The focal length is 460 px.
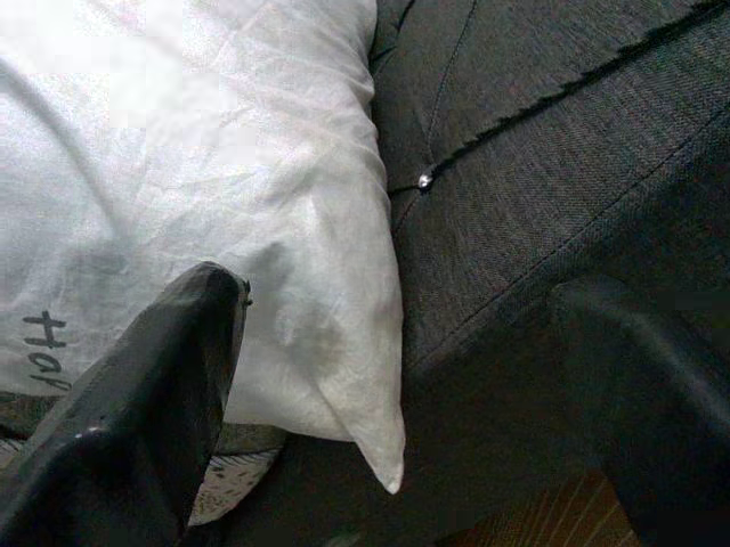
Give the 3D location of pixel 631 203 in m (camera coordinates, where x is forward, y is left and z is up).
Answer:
(0.155, -0.089, 0.022)

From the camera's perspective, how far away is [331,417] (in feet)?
0.723

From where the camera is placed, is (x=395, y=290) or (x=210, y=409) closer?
(x=210, y=409)

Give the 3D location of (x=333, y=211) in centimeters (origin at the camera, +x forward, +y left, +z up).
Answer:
(21.2, 1.4, 2.6)

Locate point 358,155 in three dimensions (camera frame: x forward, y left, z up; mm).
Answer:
(243, 3, 59)

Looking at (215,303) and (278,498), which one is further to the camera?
(278,498)

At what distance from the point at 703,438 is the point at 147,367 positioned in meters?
0.073

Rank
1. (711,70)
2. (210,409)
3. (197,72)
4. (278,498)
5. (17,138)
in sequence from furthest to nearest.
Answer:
(278,498), (197,72), (17,138), (711,70), (210,409)

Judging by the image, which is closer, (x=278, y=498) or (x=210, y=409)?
(x=210, y=409)

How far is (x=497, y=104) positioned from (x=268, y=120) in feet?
0.387

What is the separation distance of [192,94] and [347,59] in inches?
7.44

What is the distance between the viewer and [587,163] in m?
0.175

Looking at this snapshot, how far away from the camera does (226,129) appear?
0.210m

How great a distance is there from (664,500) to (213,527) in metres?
0.476

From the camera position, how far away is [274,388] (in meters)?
0.214

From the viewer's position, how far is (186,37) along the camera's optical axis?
24.4cm

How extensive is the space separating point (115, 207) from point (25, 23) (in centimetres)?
10.4

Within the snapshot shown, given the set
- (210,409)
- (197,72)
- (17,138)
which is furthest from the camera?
(197,72)

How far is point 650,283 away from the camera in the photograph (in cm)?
17.3

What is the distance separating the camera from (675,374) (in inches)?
2.54

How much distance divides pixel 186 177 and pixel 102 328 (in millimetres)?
82

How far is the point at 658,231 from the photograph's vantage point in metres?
0.157

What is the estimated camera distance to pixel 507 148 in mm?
223
